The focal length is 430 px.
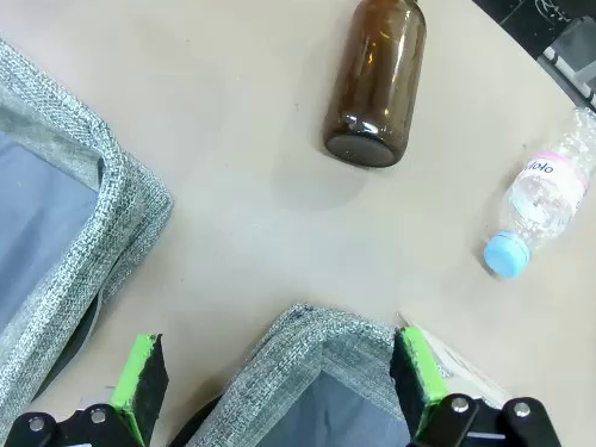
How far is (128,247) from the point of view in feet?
0.799

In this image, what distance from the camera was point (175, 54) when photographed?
0.272 meters

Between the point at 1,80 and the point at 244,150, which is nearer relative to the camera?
the point at 1,80

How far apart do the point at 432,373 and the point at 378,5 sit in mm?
241

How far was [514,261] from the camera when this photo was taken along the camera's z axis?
0.876ft

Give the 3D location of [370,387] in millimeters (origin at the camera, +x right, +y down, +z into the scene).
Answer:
(48, 106, 261)

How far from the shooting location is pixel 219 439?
0.551 feet

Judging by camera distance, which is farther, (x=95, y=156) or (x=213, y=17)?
(x=213, y=17)

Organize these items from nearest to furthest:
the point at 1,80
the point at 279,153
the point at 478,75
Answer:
the point at 1,80 < the point at 279,153 < the point at 478,75

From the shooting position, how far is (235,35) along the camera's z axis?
283mm

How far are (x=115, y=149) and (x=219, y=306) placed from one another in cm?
13.6

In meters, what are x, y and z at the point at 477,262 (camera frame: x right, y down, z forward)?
(0.134, 0.029, 0.299)

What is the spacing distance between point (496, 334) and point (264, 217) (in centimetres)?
19.6

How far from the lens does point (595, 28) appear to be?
5.370 ft

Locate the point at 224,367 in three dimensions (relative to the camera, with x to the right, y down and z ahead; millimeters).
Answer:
(-45, 90, 252)

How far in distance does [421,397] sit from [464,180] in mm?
227

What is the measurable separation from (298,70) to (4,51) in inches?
7.78

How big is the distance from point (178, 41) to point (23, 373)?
23.3 cm

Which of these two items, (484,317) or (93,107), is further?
(484,317)

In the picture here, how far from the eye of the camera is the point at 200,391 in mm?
246

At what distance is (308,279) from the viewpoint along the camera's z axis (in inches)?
10.64

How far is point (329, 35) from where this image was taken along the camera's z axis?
29.9 cm

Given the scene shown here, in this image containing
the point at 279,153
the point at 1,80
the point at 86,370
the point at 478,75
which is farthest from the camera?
the point at 478,75
